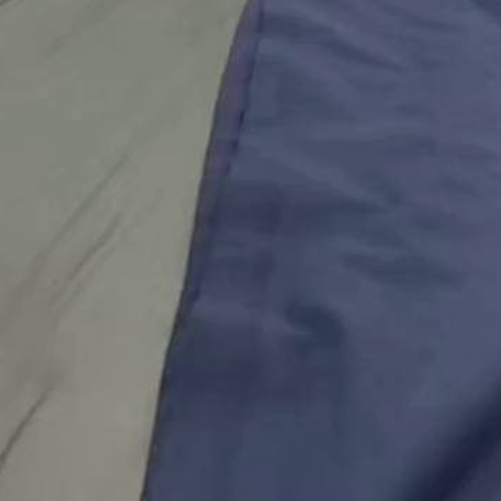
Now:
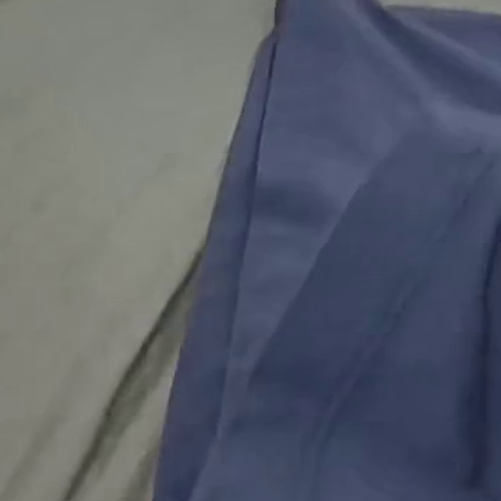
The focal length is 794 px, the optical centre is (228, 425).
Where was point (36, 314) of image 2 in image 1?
[116, 111]
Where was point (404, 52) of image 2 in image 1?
out of view
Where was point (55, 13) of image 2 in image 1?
out of view
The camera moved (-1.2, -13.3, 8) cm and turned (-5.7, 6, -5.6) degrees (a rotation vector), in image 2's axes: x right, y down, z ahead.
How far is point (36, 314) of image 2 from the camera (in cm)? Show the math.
In image 1: (116, 111)
Lens distortion: too large to triangulate
Estimated depth ≈ 20.5 cm
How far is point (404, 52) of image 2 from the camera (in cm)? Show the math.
In image 1: out of view, so can't triangulate
Estimated depth ≈ 28.1 cm
